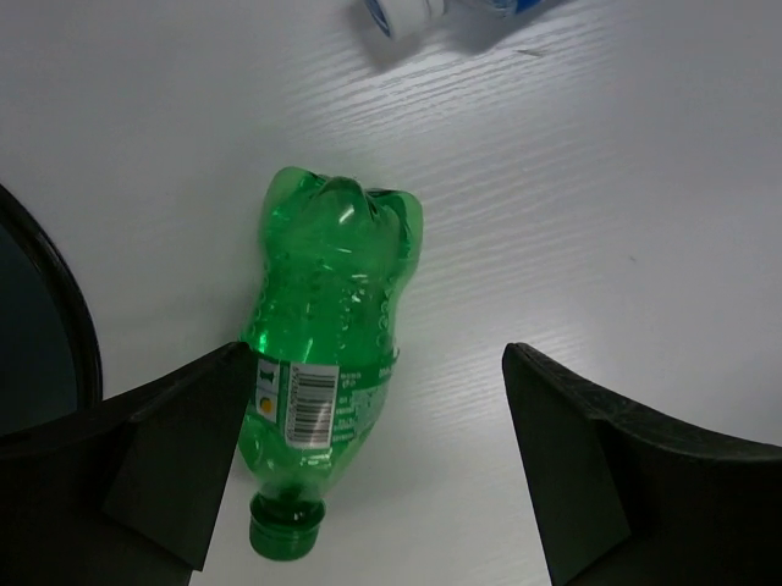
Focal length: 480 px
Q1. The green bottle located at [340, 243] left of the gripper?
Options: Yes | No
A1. Yes

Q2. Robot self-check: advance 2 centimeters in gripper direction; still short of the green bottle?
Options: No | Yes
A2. Yes

